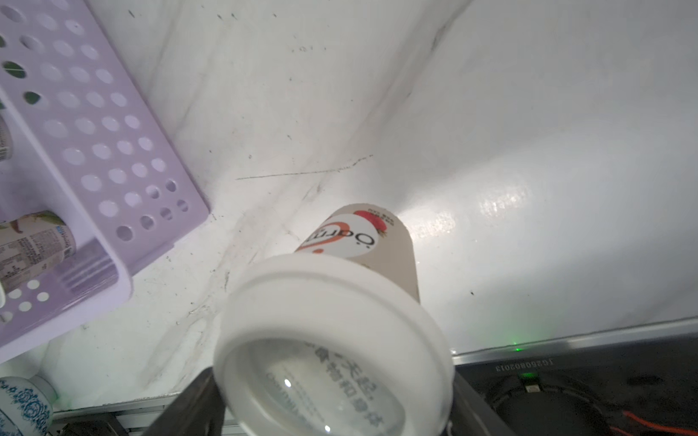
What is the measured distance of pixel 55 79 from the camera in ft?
0.460

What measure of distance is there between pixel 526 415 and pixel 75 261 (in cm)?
40.3

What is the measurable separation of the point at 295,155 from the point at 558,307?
18.2 centimetres

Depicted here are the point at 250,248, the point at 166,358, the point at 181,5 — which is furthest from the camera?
the point at 166,358

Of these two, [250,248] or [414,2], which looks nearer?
[414,2]

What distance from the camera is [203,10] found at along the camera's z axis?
0.539 ft

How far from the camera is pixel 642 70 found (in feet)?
0.442

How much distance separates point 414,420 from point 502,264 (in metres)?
0.134

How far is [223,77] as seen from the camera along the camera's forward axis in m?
0.176

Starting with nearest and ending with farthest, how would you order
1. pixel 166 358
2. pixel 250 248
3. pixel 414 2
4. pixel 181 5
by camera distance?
pixel 414 2 < pixel 181 5 < pixel 250 248 < pixel 166 358

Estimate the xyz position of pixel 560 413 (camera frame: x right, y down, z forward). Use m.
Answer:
(0.120, 0.104, 0.173)

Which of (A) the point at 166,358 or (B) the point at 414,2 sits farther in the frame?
(A) the point at 166,358

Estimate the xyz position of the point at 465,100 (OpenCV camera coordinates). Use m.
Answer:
(0.059, -0.057, 0.153)

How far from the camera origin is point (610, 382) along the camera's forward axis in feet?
0.593

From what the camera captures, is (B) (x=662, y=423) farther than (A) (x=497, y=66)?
Yes

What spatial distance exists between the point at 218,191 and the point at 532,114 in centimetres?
19.9

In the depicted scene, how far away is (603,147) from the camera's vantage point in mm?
147

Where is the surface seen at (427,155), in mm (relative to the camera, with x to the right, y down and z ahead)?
(44, -33, 166)

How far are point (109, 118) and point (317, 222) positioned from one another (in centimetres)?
14.0

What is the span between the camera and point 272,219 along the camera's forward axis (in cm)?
20.4

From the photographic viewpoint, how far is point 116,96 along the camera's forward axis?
0.171 meters

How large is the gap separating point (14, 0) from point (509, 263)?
30.2 centimetres

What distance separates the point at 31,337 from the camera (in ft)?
0.612
